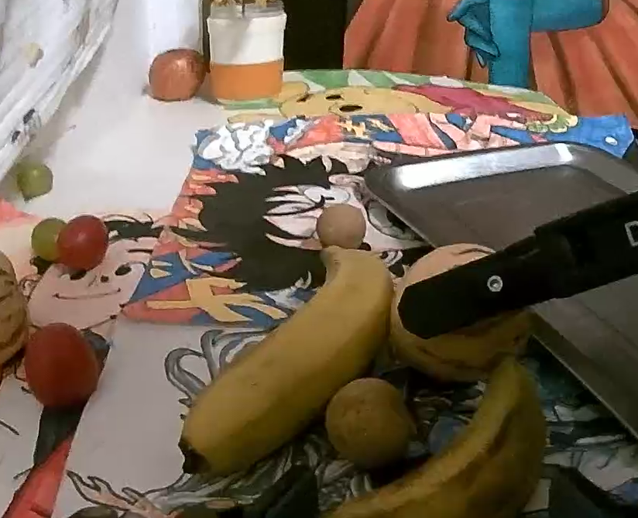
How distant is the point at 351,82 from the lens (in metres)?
0.64

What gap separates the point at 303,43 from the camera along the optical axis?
2.845ft

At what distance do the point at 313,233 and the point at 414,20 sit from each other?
0.64 m

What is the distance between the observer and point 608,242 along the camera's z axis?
0.13 meters

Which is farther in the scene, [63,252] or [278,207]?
[278,207]

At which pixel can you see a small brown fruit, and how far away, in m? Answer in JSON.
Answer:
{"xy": [368, 423], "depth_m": 0.170}

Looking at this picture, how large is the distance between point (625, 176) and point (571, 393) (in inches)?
9.74

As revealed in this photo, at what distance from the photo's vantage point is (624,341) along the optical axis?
233mm

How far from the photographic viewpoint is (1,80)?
1.054ft

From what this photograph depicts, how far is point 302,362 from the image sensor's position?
7.18 inches

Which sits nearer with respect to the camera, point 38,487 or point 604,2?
point 38,487

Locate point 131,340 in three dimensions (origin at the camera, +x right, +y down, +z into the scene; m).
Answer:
(-0.081, 0.032, 0.235)

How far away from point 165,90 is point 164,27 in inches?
4.17

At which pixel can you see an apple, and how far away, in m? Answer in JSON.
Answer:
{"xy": [177, 74], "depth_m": 0.599}

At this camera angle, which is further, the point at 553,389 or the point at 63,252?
the point at 63,252

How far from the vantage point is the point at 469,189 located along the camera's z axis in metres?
0.38

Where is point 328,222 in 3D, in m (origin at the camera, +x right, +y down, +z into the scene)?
(0.005, -0.019, 0.299)

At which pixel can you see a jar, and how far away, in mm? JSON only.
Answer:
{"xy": [245, 55], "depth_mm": 564}

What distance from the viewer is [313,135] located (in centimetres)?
44.9

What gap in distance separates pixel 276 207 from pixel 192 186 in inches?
3.00
